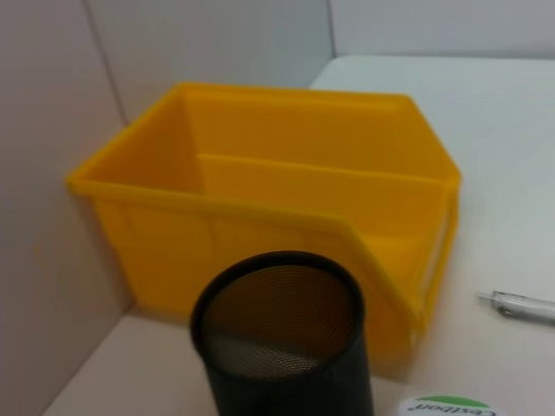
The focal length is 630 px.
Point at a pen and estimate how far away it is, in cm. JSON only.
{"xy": [538, 308], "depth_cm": 40.3}
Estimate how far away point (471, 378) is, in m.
0.38
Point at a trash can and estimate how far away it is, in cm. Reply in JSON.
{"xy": [283, 187], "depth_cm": 49.4}
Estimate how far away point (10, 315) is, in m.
0.36
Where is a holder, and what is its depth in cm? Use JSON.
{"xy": [283, 333], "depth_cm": 34.6}
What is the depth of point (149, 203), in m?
0.38
